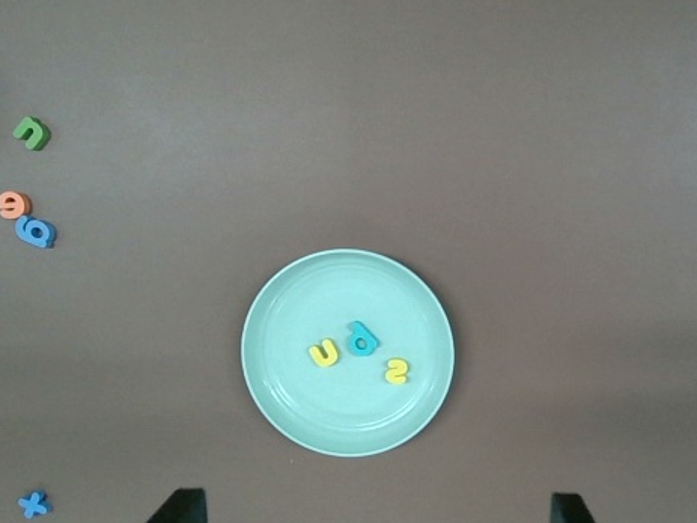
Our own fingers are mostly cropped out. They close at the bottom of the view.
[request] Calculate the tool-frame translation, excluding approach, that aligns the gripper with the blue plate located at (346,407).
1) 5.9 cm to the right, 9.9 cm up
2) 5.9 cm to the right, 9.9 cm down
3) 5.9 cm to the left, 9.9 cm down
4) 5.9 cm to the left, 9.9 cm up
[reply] 3
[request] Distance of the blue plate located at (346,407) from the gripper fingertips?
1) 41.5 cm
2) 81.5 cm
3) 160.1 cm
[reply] 1
